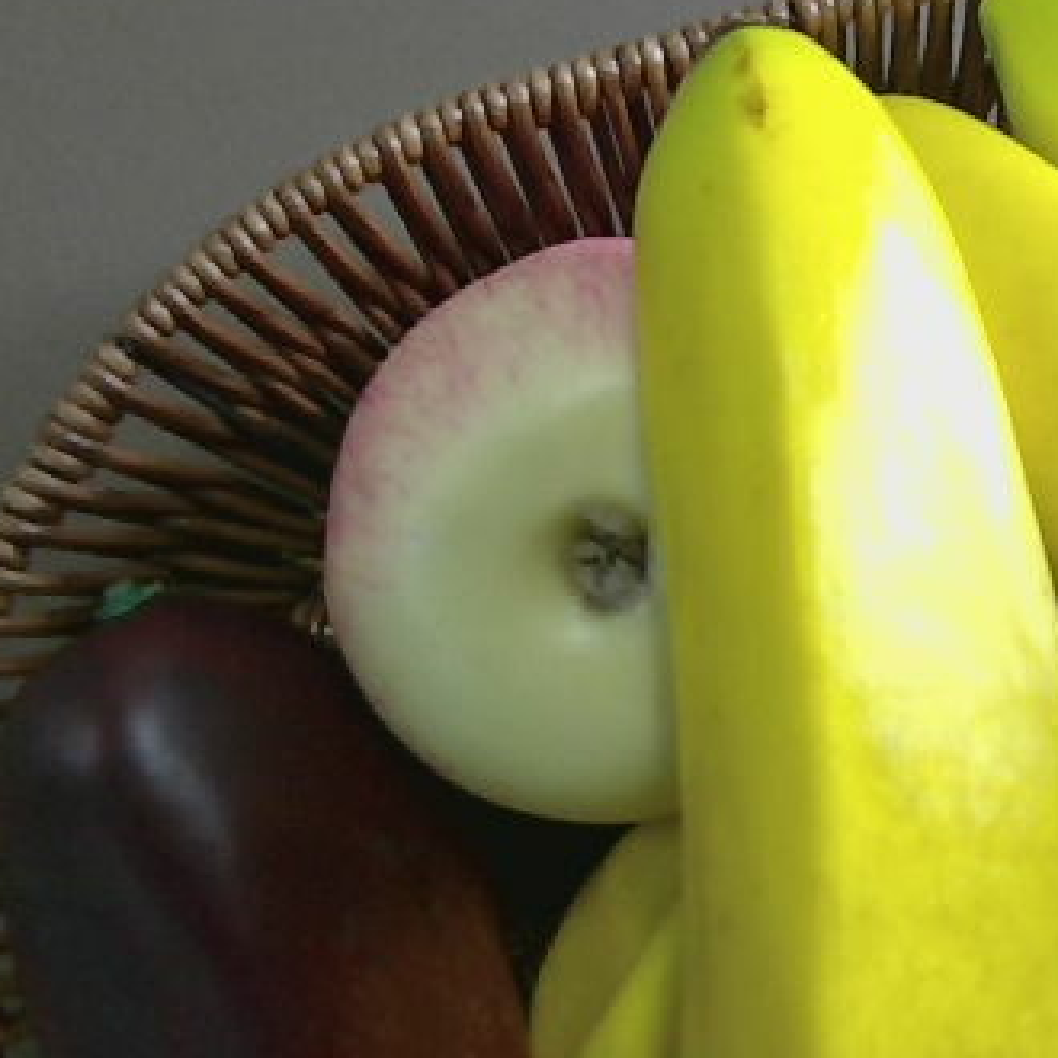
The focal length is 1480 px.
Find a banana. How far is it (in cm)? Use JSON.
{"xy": [892, 883], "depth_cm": 13.8}
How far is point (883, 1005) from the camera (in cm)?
13.6
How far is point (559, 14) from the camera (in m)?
0.262
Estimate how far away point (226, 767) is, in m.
0.189
